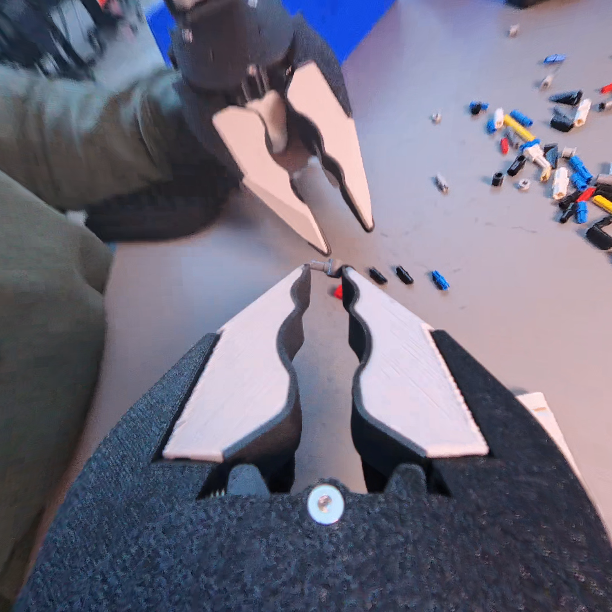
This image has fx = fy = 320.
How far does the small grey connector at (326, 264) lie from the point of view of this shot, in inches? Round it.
6 inches
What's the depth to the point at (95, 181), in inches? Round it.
13 inches
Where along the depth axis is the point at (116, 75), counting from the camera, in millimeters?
3020 millimeters
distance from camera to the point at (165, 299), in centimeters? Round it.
29 centimeters
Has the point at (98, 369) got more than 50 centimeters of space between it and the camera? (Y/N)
N
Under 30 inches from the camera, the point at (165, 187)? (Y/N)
Y
